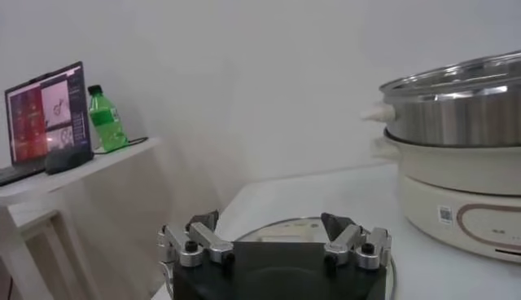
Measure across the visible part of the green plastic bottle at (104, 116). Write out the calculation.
True size ≈ 6.2 cm
Endpoints: (92, 122), (116, 112)
Size in the image = √((116 - 92)² + (122 - 112)²) = 26 px
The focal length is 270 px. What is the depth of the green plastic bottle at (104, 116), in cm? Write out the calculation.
Depth = focal length × true size / size in the image = 270 × 6.2 / 26 = 64.4 cm
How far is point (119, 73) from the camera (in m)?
0.885
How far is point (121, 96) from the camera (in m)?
0.908
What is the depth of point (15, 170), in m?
0.716
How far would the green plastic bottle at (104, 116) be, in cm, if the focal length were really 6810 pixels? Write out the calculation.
Depth = focal length × true size / size in the image = 6810 × 6.2 / 26 = 1623.9 cm
